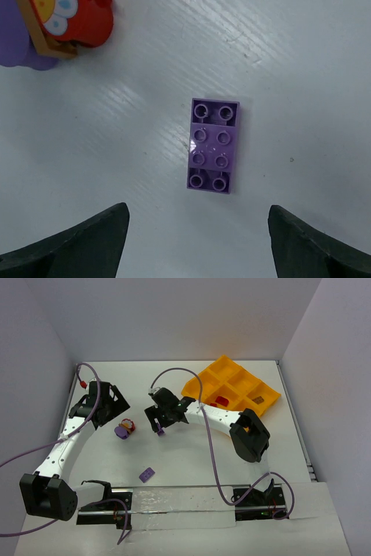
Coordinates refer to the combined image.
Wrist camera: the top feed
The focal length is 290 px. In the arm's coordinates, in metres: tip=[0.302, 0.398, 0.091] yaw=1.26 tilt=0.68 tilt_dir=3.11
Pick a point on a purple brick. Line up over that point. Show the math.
Purple brick: at (213, 145)
Where the gripper would land: (217, 185)
Offset right in the picture ≈ -0.003 m
Offset up in the picture ≈ 0.027 m
Picture right, in the arm's axes = (cos(yaw), sin(yaw)) = (cos(1.26), sin(1.26)) = (0.306, 0.952)
Picture up, in the arm's axes = (-sin(yaw), cos(yaw)) = (-0.952, 0.306)
Move = offset right · picture right + offset up · picture up = -0.003 · (0.306, 0.952) + 0.027 · (-0.952, 0.306) = (-0.027, 0.005) m
Goal = tip + move = (0.302, 0.398) + (-0.027, 0.005) = (0.275, 0.403) m
Length of the move = √((-0.027)² + 0.005²) = 0.027 m
Lined up to begin with (within 0.02 m)? 0.027 ≥ 0.02, so no
